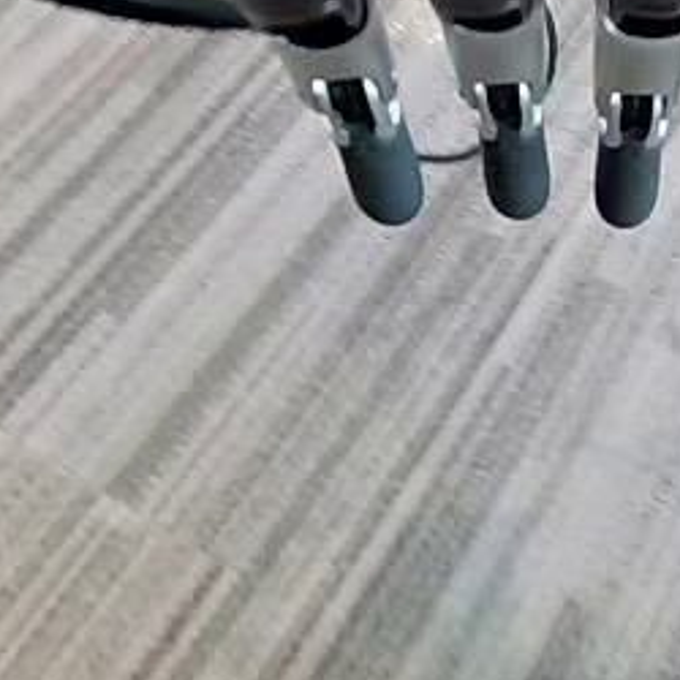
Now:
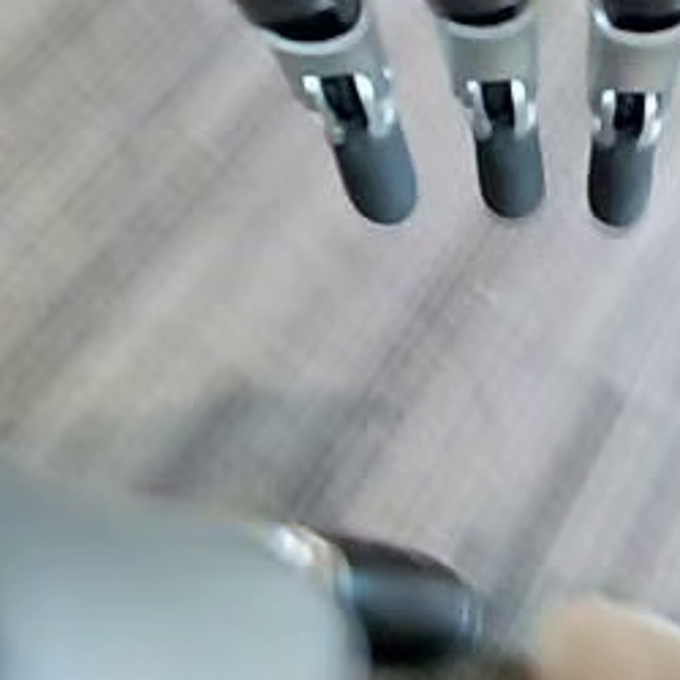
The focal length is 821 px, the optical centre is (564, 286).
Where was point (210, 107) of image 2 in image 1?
[546, 357]
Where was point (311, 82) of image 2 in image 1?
on the gripper
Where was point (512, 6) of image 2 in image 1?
on the gripper
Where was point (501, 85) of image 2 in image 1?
on the gripper
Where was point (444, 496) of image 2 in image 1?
out of view
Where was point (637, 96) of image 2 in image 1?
on the gripper
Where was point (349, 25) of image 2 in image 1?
on the gripper
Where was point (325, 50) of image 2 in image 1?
on the gripper
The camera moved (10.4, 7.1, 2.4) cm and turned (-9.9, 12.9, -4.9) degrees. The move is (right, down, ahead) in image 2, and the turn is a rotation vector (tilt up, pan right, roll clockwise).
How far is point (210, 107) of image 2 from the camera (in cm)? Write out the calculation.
In image 1: (546, 357)
Lens distortion: small
Corrected for the turn = (546, 357) rotated by (9.9, -12.9, 4.9) degrees = (357, 204)
Parallax in x = 357 − 210 = 147 px
Pixels from centre = 357 − 564 = -207 px
Depth = (focal length × move right − pixels from centre × move ahead) / parallax = (821 × 10.4 − (-207) × 2.4) / 147 = (8538.4 − (-496.8)) / 147 = 9035.2 / 147 = 61.5 cm
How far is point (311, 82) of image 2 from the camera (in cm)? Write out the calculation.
In image 1: it moves with the camera, so can't triangulate
Depth by eye ≈ 14.1 cm
